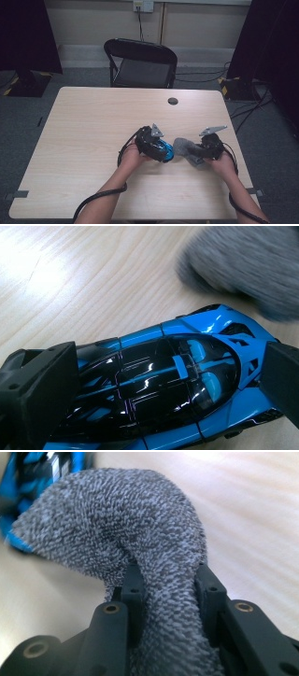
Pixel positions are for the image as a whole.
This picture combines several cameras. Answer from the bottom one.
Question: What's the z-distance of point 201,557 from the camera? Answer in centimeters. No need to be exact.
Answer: About 9 cm

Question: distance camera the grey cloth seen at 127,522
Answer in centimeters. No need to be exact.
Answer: About 9 cm

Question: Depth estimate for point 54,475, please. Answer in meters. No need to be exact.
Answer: About 0.14 m

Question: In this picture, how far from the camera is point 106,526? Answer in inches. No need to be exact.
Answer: About 4 in

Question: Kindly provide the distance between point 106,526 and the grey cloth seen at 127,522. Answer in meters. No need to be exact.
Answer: About 0.01 m

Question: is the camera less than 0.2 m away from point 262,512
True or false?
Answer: True

